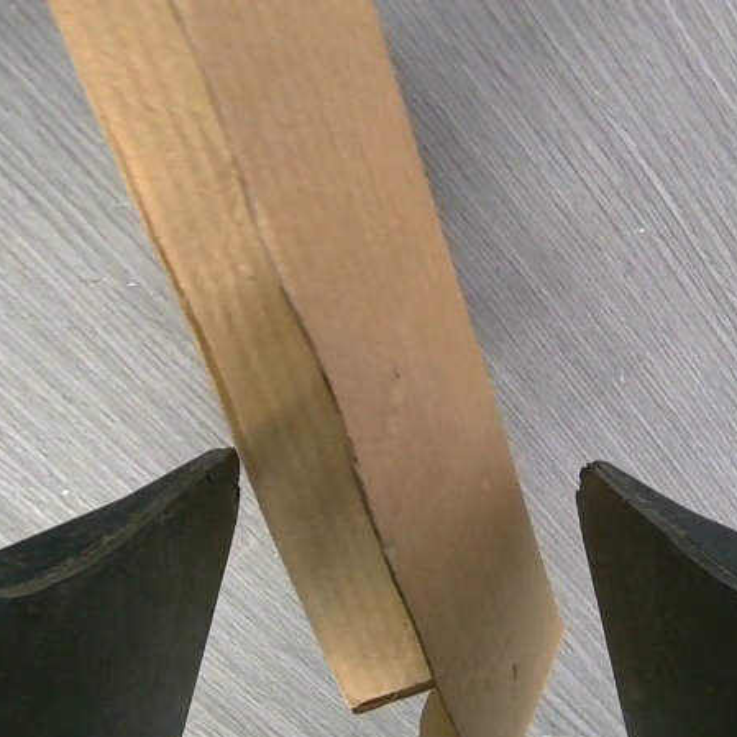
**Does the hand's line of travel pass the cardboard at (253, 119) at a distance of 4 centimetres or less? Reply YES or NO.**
NO

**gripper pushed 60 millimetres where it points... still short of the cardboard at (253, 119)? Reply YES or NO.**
NO

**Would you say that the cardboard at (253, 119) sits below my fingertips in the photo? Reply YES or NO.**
NO

